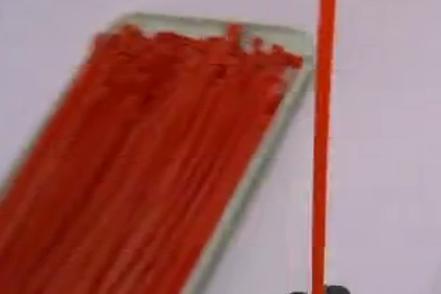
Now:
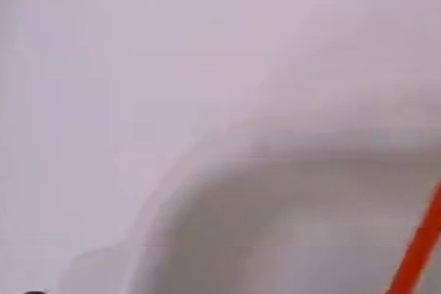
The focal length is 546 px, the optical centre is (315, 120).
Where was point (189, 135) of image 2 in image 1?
[436, 253]
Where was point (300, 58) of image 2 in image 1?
out of view
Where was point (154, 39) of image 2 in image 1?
[420, 180]
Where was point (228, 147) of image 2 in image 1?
out of view
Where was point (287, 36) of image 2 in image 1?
out of view
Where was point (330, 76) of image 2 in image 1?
out of view
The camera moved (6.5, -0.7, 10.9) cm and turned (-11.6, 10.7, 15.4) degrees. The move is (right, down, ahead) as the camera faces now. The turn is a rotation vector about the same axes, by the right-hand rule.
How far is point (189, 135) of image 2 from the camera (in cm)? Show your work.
Match in image 1: (436, 253)
Lens distortion: small
Corrected for the turn = (436, 253) rotated by (11.6, -10.7, -15.4) degrees = (346, 117)
Shift in x = 346 − 189 = 157 px
Pixels from centre = 346 − 315 = 31 px
Depth = (focal length × move right − pixels from centre × move ahead) / shift = (546 × 6.5 − 31 × 10.9) / 157 = (3549 − 337.9) / 157 = 3211.1 / 157 = 20.5 cm
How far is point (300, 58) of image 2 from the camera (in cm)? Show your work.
Match in image 1: out of view, so can't triangulate
Estimated depth ≈ 19.4 cm
